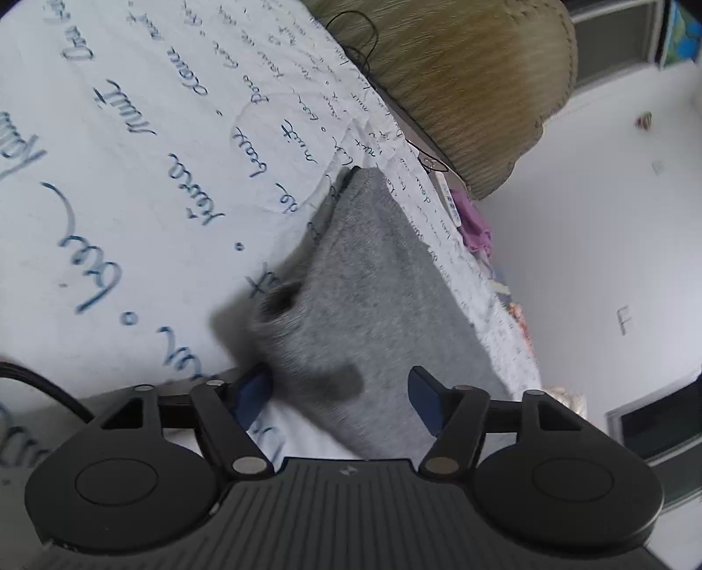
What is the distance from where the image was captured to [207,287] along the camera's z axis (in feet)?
0.432

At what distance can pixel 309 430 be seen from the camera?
0.150m

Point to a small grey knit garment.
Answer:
[373, 281]

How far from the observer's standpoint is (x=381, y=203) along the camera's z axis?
292mm

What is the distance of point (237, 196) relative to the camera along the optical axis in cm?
16.6

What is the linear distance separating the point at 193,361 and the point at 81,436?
0.060 m

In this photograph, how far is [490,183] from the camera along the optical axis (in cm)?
185.0

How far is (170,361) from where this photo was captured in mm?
106

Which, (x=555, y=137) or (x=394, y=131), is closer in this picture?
(x=394, y=131)

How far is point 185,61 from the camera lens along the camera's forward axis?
157mm

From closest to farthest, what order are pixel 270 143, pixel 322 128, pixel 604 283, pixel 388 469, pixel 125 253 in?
pixel 388 469
pixel 125 253
pixel 270 143
pixel 322 128
pixel 604 283

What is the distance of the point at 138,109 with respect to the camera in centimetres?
12.0

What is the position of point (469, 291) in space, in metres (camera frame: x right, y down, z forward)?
(0.213, -0.007, 0.543)

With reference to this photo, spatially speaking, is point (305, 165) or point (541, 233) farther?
point (541, 233)

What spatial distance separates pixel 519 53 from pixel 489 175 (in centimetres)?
100.5

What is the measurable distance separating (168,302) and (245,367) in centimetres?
4.3

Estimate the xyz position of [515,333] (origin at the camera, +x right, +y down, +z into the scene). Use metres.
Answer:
(0.465, 0.104, 0.812)

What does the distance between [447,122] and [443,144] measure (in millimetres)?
164
